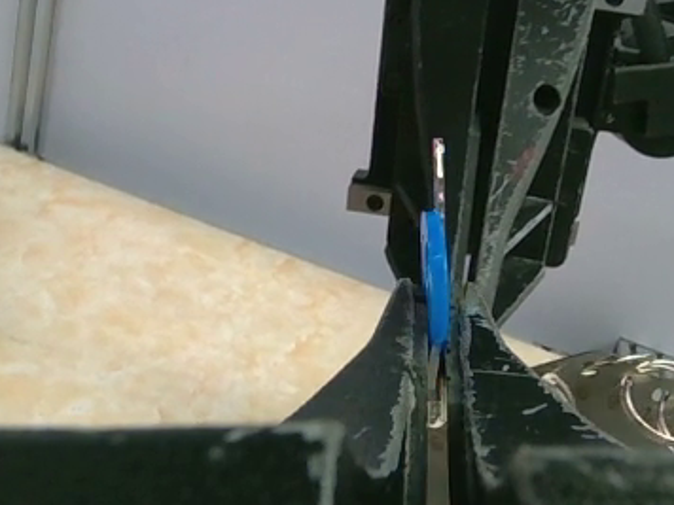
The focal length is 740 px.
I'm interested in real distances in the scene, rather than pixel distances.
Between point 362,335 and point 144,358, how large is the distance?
0.196 metres

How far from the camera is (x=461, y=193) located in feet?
0.627

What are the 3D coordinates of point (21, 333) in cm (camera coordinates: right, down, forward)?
(-22.9, 5.9, 58.1)

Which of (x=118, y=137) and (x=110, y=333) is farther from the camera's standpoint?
(x=118, y=137)

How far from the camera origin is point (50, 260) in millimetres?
678

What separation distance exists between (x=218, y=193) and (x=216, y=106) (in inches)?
3.99

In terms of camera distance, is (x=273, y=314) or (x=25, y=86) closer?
(x=273, y=314)

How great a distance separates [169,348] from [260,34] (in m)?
0.365

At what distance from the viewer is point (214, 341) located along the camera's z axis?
0.628m

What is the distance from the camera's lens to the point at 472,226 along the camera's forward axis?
0.628 ft

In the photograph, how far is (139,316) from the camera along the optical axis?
0.634 meters

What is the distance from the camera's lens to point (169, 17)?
82.3 centimetres

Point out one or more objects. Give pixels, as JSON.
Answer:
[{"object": "blue tag", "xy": [432, 278]}]

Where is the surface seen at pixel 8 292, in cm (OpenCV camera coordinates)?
(-25.6, 3.0, 62.2)

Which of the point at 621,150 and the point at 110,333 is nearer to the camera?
the point at 110,333

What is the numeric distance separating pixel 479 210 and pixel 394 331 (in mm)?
83

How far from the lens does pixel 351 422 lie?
0.082 meters

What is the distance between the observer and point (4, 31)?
2.783 feet
